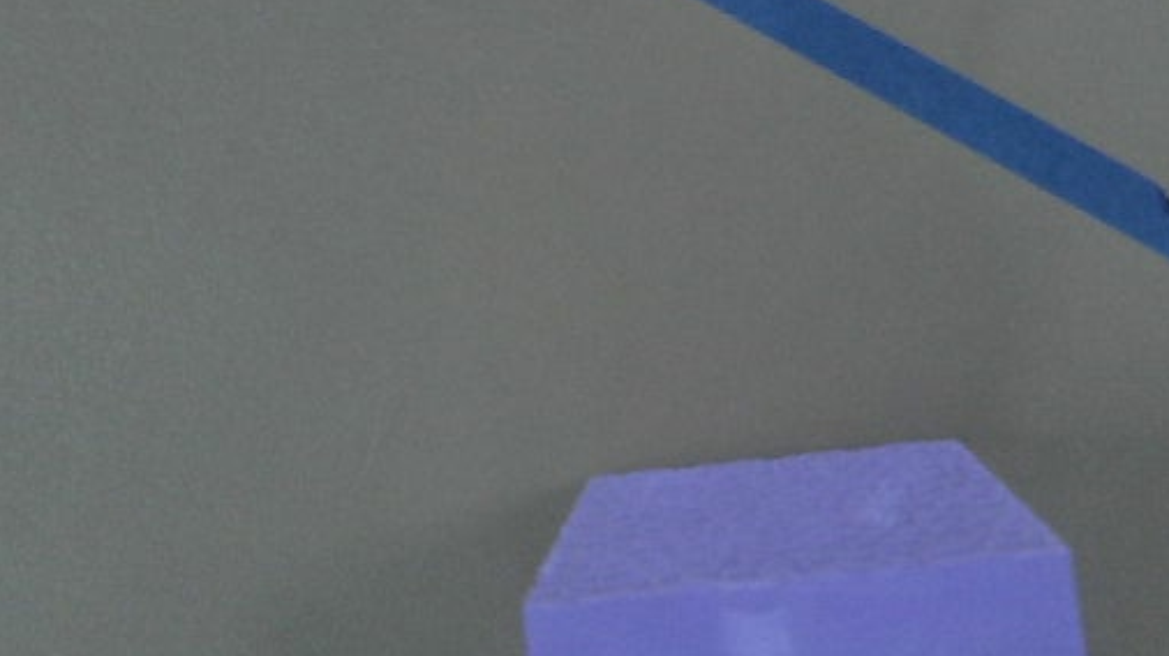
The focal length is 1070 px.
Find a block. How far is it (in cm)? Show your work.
Location: (825, 599)
Endpoints: (530, 594), (1075, 594)
Apparent size = 1075 - 530 = 545 px
Actual size ~ 6.0 cm
Depth = focal length * actual size / apparent size = 1070 * 6.0 / 545 = 11.8 cm
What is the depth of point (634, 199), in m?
0.18
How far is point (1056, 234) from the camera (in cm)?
17.5
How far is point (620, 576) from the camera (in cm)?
12.6
